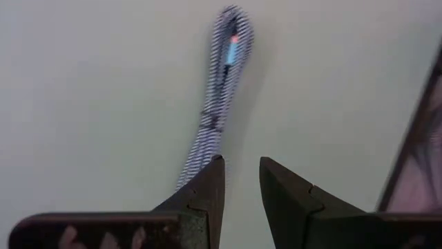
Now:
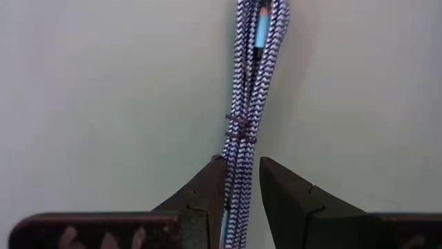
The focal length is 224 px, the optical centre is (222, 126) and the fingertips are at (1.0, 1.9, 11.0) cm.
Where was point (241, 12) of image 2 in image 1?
[216, 39]
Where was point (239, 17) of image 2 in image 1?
[215, 43]
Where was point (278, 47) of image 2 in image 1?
[243, 64]
